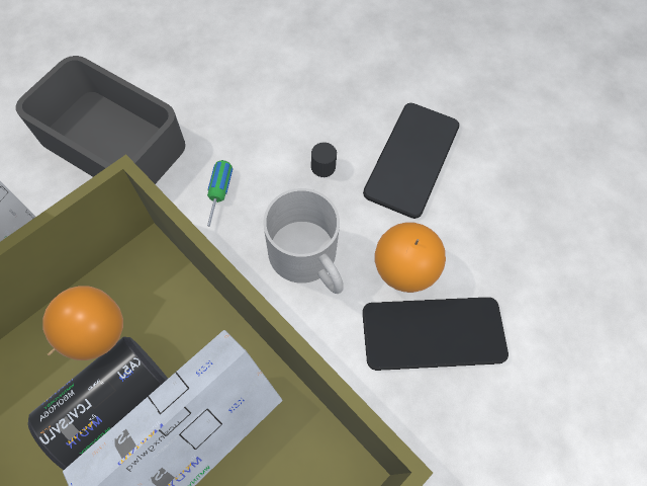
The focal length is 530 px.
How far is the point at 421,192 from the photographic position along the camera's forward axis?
2.116ft

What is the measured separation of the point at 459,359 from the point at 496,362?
40 mm

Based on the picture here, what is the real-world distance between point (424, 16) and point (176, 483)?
2.230 ft

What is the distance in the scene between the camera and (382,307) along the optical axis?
0.58 meters

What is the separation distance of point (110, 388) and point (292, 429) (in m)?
0.18

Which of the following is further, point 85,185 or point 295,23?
point 295,23

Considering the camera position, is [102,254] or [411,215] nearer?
[102,254]

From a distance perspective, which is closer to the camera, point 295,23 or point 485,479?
point 485,479

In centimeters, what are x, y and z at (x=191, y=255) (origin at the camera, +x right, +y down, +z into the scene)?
(-13.9, 1.3, 56.1)

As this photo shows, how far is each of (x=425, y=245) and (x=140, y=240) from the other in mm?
322

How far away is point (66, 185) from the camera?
2.110 ft

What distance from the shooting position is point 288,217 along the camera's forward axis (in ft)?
2.00

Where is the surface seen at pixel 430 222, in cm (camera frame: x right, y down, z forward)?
(12.8, -2.5, 63.8)

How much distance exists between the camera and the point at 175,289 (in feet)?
1.94

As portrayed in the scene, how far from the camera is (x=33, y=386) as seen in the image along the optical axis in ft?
1.78

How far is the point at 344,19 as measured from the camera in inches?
30.27

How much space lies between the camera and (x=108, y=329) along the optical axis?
47.6 cm

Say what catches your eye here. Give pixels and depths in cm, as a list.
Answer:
- can (94, 401): 46.9 cm
- mug (303, 233): 62.2 cm
- screwdriver (218, 183): 62.7 cm
- cap (324, 159): 63.3 cm
